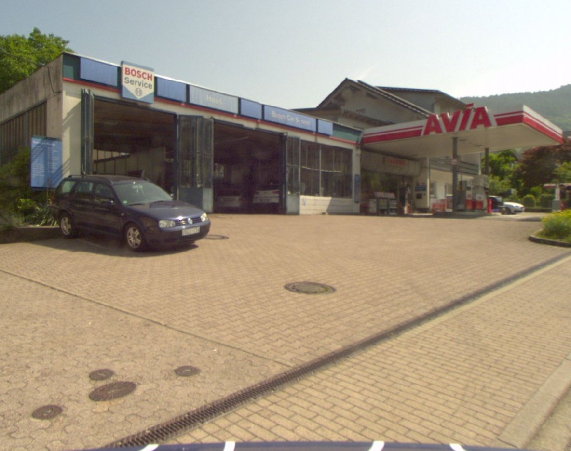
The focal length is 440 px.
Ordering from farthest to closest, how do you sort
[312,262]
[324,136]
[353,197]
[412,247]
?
[353,197] > [324,136] > [412,247] > [312,262]

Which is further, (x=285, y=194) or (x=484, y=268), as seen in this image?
(x=285, y=194)

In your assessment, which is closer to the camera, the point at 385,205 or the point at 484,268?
the point at 484,268

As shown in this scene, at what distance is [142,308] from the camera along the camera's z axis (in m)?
5.67

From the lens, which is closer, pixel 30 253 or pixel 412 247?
pixel 30 253

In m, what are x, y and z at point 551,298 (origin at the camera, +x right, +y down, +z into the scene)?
(3.90, 1.08, 7.13)

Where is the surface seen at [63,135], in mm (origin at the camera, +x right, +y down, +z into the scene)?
(-6757, -2733, 12531)

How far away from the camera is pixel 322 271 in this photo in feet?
26.3

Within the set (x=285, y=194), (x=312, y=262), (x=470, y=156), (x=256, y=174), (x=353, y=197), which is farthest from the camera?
(x=470, y=156)

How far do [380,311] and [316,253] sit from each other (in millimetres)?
3768

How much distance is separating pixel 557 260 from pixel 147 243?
885cm

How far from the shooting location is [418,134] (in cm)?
2393

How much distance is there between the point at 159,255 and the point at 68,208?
269 cm

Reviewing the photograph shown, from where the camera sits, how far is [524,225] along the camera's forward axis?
15.5 meters

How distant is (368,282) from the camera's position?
24.6 ft

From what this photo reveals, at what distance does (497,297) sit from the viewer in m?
7.06

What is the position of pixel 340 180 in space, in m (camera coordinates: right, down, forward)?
(3.02, -2.61, 26.19)

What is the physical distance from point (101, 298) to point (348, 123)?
20247mm

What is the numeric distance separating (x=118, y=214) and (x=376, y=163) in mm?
20340

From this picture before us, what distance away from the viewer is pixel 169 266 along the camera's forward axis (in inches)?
318

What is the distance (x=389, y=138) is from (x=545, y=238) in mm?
12721

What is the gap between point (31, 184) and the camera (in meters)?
11.8

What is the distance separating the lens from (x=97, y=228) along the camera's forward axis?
9.01 m
